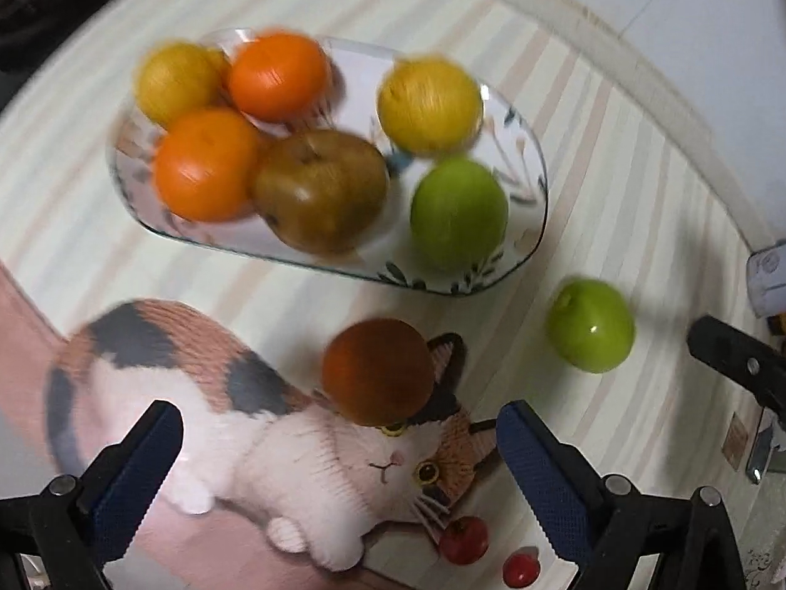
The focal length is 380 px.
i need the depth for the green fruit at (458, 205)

17.7 centimeters.

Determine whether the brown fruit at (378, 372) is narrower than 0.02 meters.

no

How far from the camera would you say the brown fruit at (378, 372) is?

Around 16.7 centimeters.

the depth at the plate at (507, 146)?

That's 22.8 centimeters.

